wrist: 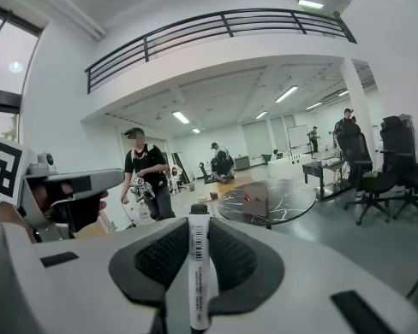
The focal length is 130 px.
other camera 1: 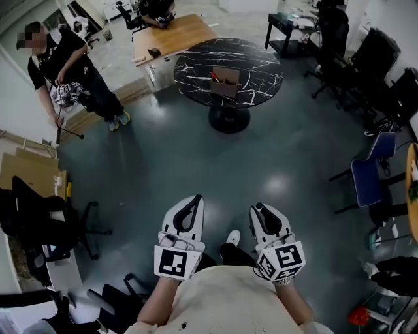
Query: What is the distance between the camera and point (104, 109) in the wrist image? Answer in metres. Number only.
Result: 1.90
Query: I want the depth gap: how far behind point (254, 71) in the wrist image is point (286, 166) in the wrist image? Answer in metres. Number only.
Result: 2.17
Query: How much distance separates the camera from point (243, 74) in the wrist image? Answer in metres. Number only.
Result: 2.35
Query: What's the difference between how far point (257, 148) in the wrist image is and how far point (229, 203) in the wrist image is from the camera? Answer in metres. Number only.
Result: 4.72
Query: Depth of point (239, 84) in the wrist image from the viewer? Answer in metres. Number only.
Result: 2.76
